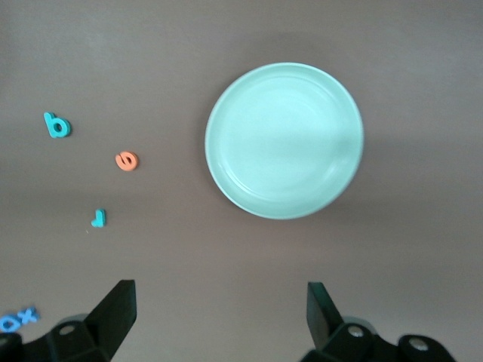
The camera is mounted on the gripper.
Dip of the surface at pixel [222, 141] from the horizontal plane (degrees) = 23
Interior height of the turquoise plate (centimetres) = 2.0
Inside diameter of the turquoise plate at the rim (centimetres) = 19.2
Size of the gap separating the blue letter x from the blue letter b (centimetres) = 28.7
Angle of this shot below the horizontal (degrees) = 73
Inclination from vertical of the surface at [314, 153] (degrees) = 88
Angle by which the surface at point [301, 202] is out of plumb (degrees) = 62
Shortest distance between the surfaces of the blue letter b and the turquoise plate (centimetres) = 17.9
